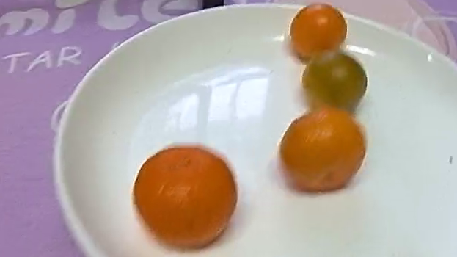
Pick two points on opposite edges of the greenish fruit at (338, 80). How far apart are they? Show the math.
Physical span ≈ 3.8 cm
Opposite edges: (302, 76), (366, 84)
Span in the image = √((366 - 302)² + (84 - 76)²) = 64 px
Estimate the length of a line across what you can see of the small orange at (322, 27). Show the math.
Physical span ≈ 4.1 cm
Opposite edges: (289, 41), (345, 18)
Span in the image = √((345 - 289)² + (41 - 18)²) = 61 px
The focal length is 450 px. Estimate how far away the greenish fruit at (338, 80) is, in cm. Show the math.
Distance = focal length × physical span / span in the image = 450 × 3.8 / 64 = 26.7 cm
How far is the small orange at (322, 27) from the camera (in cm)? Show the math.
Distance = focal length × physical span / span in the image = 450 × 4.1 / 61 = 30.2 cm
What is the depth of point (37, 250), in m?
0.200
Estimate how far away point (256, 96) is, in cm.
27.7
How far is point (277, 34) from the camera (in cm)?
30.4
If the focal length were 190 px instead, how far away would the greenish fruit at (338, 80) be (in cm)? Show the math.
Distance = focal length × physical span / span in the image = 190 × 3.8 / 64 = 11.3 cm
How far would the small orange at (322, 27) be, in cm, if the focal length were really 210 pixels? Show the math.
Distance = focal length × physical span / span in the image = 210 × 4.1 / 61 = 14.1 cm
